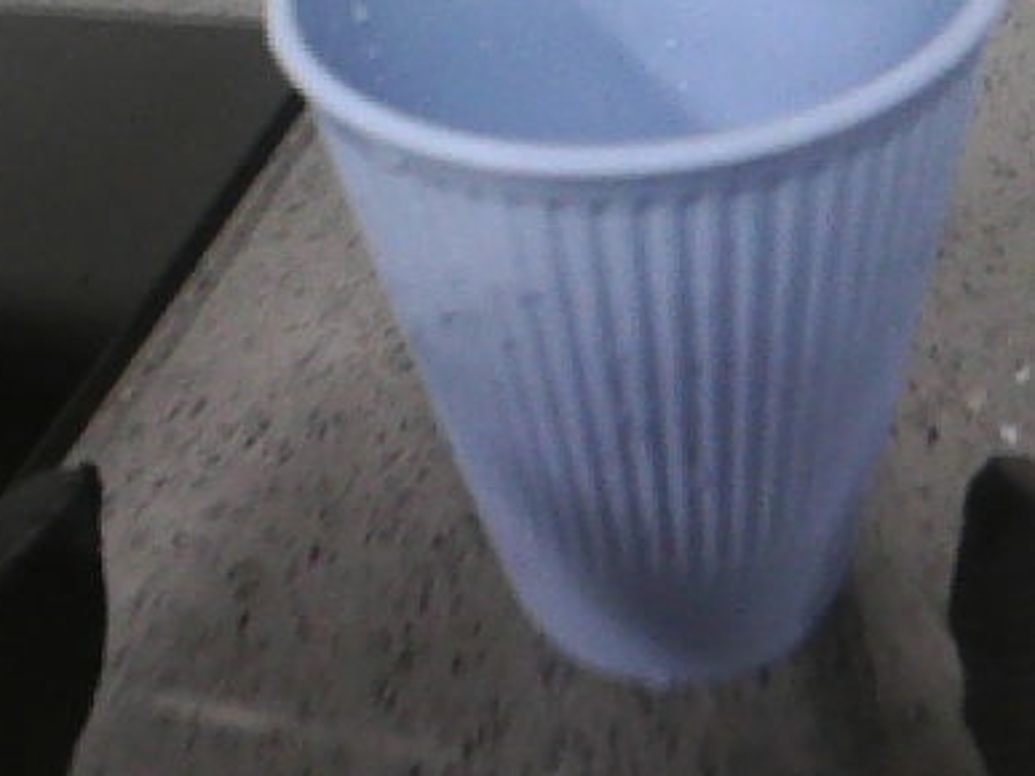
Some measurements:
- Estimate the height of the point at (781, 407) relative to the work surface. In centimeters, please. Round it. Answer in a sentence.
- Its height is 7 cm.
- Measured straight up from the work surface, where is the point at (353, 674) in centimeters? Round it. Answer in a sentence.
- It's 0 cm up.
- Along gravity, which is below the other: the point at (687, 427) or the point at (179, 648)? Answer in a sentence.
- The point at (179, 648) is lower.
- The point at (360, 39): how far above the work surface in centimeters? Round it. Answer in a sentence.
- It's 9 cm up.
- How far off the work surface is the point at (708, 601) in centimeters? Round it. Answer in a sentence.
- It's 3 cm up.
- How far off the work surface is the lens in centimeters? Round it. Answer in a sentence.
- It's 18 cm up.
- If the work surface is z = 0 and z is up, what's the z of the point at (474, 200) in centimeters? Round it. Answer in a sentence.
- Its height is 10 cm.
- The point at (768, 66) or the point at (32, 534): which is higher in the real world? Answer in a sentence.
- It's the point at (32, 534).
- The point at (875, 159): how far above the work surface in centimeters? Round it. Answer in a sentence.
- It's 10 cm up.
